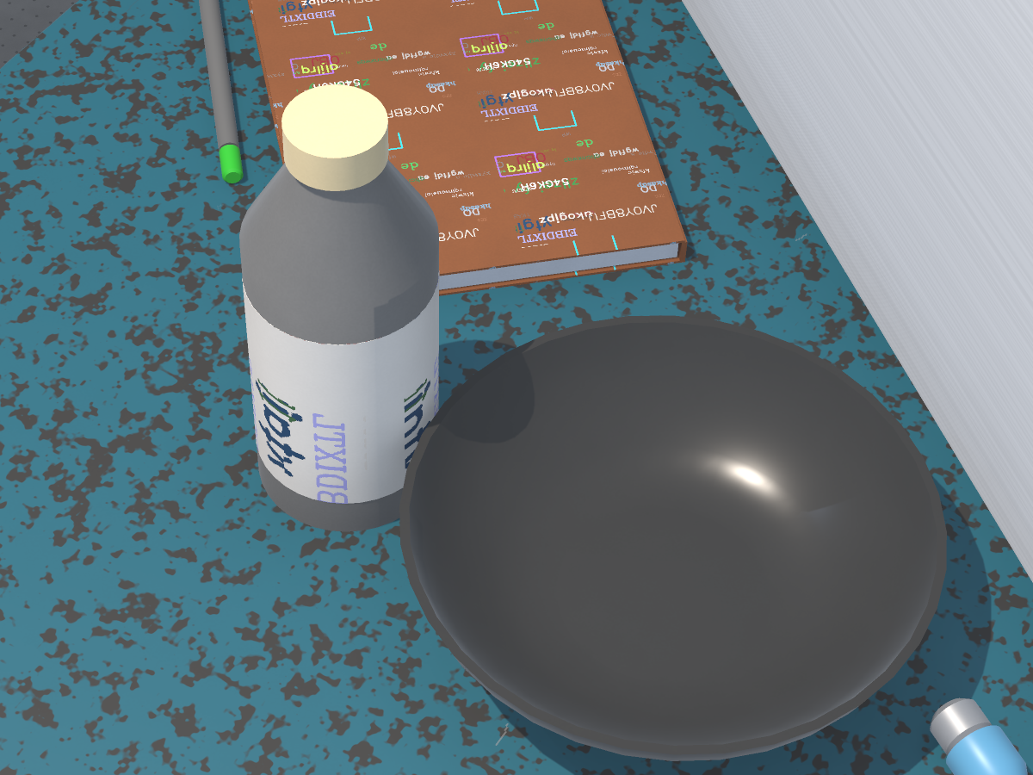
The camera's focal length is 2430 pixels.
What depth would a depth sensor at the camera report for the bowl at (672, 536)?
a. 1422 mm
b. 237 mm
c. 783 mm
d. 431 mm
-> c.
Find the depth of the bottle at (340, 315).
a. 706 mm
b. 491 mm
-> a.
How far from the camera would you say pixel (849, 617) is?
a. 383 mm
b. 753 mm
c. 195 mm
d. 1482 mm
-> b.
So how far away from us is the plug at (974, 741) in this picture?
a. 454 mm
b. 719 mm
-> b.
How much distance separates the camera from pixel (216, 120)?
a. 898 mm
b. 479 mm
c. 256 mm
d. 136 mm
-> a.
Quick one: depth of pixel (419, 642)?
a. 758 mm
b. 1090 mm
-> a.
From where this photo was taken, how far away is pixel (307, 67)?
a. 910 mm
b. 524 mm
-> a.
